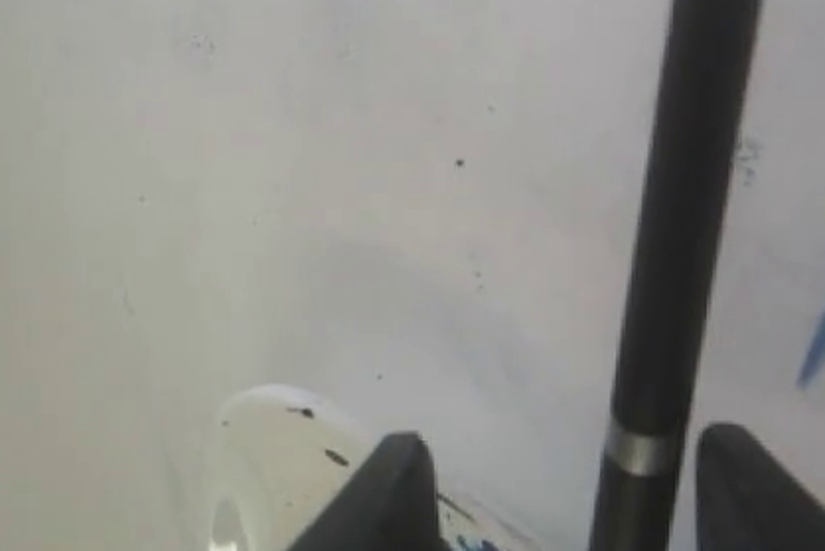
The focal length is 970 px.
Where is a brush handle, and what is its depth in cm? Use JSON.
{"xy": [707, 62], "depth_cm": 12.7}
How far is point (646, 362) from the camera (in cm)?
14.1
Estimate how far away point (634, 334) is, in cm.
14.4
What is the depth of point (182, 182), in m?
0.23
